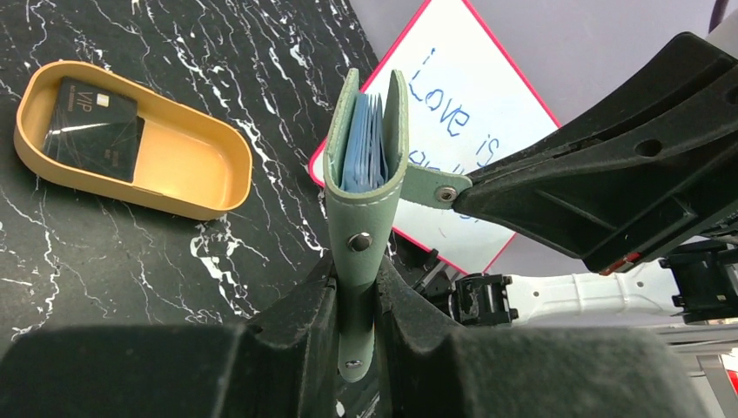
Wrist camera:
Which is nearer to us in this shot, the spot at pixel x=298, y=153 or the spot at pixel x=86, y=387? Reply in plain English.
Answer: Going with the spot at pixel x=86, y=387.
How far does the camera sit from the spot at pixel x=499, y=295, in meters? Reply in plain English.
Answer: About 0.512 m.
Of the spot at pixel x=638, y=261 and the spot at pixel x=68, y=120, is the latter farther from the camera?
Answer: Yes
What's the z-distance of the spot at pixel x=392, y=268 from the camera, in meters? Reply in plain English.
Answer: That's 0.119 m.
